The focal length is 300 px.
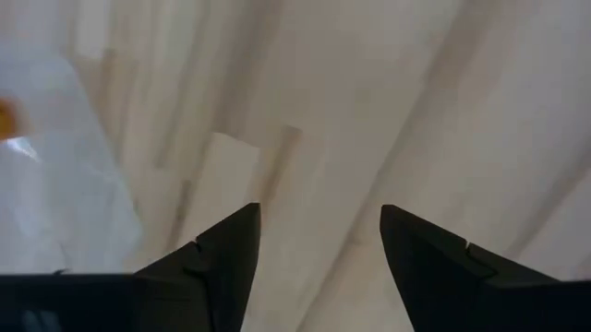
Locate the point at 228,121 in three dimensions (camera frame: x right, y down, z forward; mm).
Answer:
(-54, -36, 231)

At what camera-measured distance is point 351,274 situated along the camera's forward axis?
270 mm

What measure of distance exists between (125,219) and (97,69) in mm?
129

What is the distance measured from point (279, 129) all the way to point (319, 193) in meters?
0.061

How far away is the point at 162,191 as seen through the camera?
0.256 metres

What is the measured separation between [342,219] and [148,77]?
0.621 ft

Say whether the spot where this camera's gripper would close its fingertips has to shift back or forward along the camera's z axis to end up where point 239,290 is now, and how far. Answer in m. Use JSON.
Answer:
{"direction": "back", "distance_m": 0.027}

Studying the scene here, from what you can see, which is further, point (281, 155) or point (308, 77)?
point (281, 155)

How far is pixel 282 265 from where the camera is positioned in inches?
10.73

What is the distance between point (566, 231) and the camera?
0.787 feet

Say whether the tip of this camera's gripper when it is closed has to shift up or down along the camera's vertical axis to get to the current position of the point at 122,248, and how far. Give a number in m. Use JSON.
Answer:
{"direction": "down", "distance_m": 0.057}

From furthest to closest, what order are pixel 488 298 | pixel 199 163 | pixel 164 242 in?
pixel 164 242
pixel 199 163
pixel 488 298

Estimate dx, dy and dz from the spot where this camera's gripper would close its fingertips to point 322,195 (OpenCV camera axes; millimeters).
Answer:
(10, 3, 136)

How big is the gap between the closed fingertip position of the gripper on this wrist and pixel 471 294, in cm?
5.6

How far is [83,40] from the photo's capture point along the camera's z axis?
0.718 feet

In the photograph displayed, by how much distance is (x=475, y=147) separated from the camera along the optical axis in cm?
22.3

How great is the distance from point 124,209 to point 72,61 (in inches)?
4.98

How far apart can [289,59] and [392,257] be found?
0.163 m

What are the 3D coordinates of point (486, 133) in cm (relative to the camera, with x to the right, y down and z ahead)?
(13.9, -2.6, 21.9)

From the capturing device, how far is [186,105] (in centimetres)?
23.0

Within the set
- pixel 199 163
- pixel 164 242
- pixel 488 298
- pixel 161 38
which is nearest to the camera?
pixel 488 298

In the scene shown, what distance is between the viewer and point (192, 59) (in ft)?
0.715

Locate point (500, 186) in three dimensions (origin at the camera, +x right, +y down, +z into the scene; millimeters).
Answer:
(158, 15, 231)

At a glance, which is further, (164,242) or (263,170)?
(164,242)

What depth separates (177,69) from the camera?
22.1 cm

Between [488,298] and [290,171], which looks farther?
[290,171]

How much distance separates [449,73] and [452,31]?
27 millimetres
